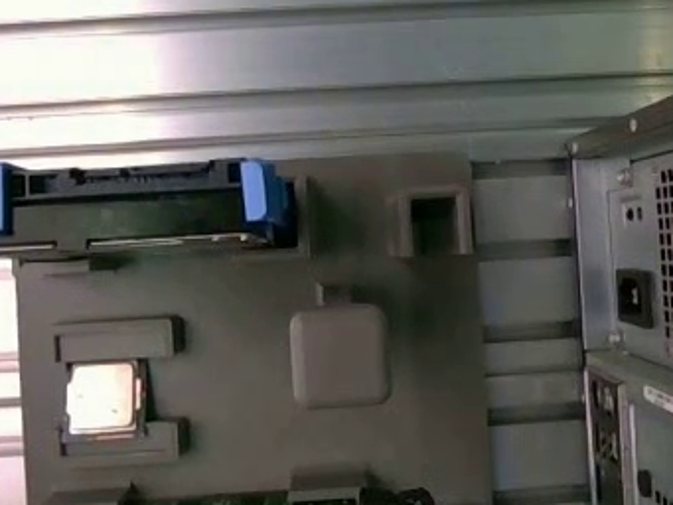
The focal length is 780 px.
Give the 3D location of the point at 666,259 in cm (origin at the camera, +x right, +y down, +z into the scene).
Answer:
(13.0, 0.3, 30.4)

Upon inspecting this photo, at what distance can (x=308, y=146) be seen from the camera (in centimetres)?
37.6

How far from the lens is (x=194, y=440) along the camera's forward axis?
14.58 inches

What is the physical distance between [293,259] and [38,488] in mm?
159

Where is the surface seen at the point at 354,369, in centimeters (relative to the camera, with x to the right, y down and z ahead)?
(0.5, 3.4, 23.2)

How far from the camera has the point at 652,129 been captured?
0.901 ft

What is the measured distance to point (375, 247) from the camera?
0.37 metres

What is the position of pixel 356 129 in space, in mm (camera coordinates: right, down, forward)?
(10, -60, 376)

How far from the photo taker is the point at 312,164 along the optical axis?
37.0 centimetres

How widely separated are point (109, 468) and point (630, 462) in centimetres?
23.1

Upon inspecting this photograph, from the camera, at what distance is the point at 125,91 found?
0.38 m

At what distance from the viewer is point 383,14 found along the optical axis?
375 millimetres

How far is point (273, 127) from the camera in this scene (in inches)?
14.80

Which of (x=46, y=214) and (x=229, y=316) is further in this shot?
(x=229, y=316)

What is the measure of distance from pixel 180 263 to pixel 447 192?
0.13m

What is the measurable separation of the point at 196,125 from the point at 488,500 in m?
0.23

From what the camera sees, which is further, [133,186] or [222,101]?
[222,101]

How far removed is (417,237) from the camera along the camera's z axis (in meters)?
0.36

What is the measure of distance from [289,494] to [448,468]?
7.7 cm

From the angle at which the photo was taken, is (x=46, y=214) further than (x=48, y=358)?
No
